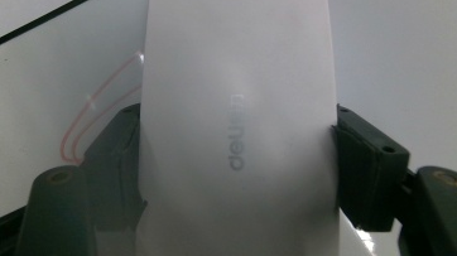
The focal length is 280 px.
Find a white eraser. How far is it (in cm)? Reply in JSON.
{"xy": [239, 110], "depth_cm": 7.9}
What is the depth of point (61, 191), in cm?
5.6
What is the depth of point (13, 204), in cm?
11.4
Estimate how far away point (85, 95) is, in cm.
11.9
